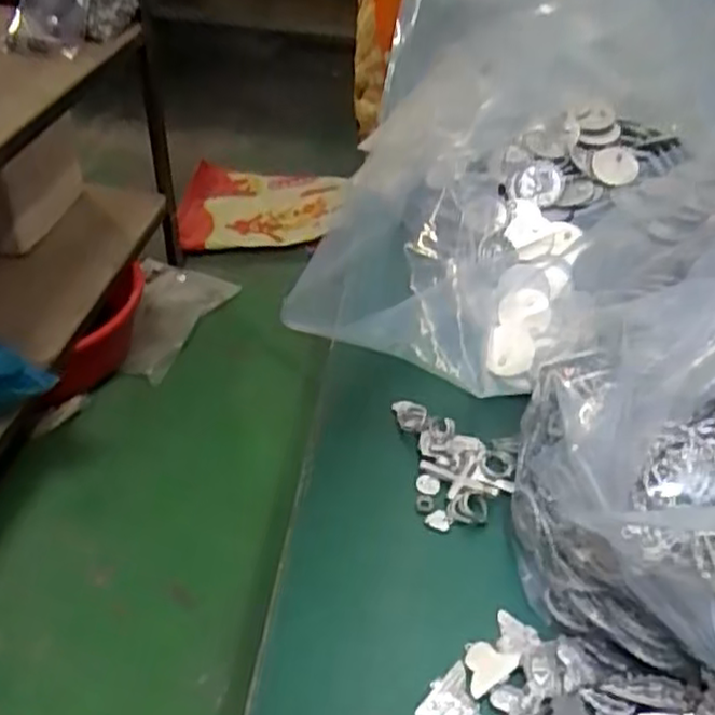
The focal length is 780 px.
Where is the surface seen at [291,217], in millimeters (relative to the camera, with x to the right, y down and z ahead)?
(-160, -342, 1895)

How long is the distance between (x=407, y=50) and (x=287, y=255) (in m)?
1.456

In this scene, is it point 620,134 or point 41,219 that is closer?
point 620,134

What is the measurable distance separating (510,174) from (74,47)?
3.227 ft

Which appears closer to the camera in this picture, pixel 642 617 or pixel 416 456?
pixel 642 617

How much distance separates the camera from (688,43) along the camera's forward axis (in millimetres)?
640

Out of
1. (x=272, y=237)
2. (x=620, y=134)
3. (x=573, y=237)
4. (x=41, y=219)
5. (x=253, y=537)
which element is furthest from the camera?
(x=272, y=237)

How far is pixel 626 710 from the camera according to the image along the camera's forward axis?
1.246ft

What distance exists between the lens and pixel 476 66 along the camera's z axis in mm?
733

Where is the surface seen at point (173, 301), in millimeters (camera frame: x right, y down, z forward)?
(-398, -122, 1699)

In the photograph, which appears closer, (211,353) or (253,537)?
(253,537)

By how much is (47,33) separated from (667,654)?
4.445 feet

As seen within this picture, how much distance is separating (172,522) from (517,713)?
1062 millimetres

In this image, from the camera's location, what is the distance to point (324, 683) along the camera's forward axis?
389 mm

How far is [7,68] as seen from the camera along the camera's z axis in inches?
52.35

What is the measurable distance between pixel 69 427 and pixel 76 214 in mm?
413

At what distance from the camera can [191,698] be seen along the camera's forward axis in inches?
44.01

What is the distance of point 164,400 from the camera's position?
1544 mm

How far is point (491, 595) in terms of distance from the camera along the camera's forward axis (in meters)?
0.433

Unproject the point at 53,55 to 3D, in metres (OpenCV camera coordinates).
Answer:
(-0.512, -0.509, 1.314)

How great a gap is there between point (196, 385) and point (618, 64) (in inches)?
42.57

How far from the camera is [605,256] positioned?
21.23 inches

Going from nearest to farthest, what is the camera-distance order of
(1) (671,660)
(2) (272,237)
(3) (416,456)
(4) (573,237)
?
1. (1) (671,660)
2. (3) (416,456)
3. (4) (573,237)
4. (2) (272,237)
